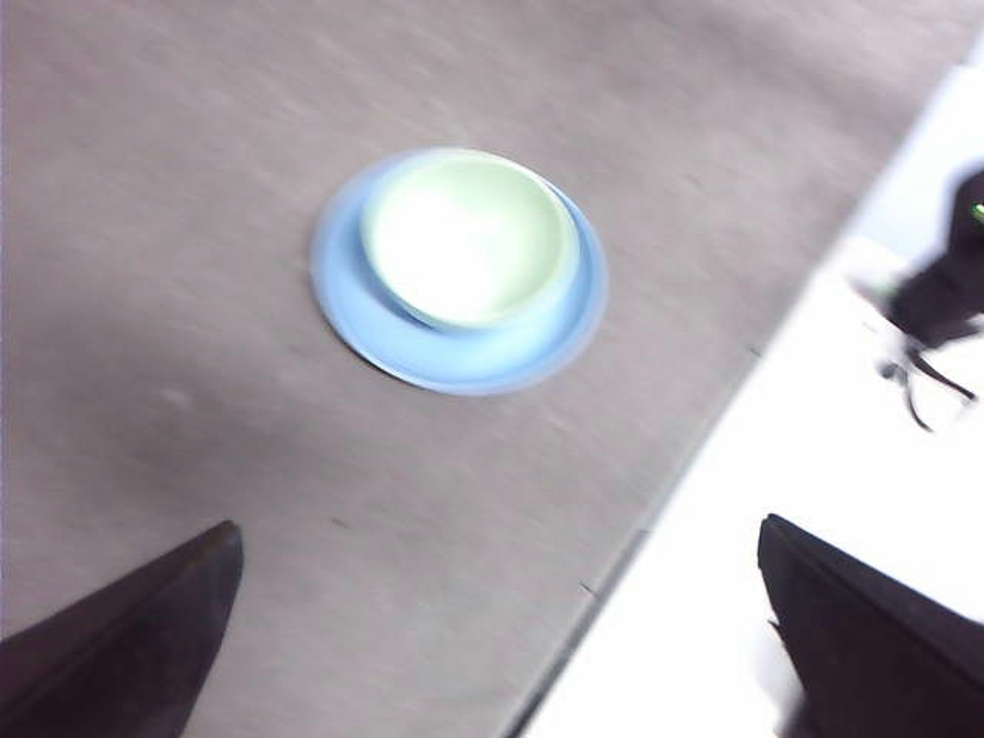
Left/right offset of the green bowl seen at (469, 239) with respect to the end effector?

To line the gripper up with the green bowl, it needs to move 0.027 m left.

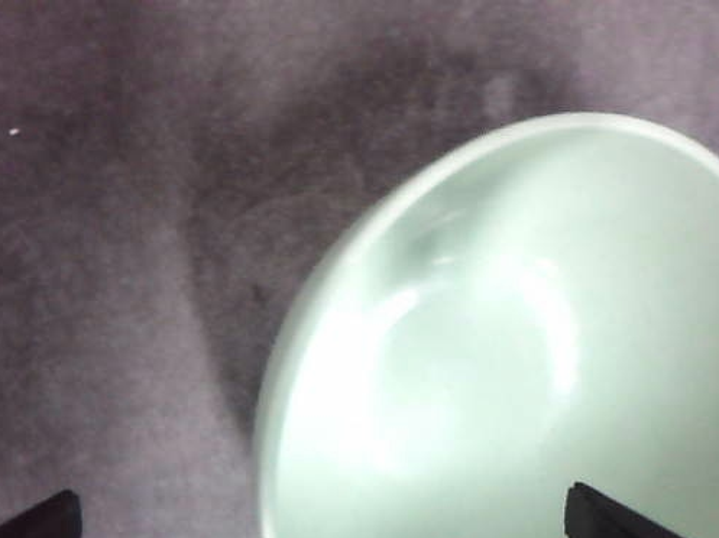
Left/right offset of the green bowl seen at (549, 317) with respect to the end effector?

To line the gripper up with the green bowl, it needs to move 0.062 m right.

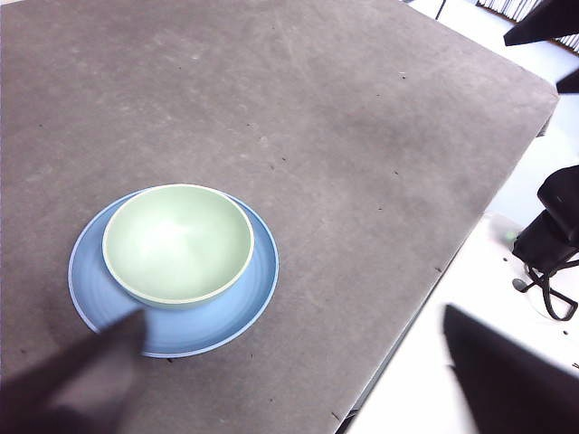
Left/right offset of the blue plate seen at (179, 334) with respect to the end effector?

To line the gripper up with the blue plate, it needs to move 0.110 m left.

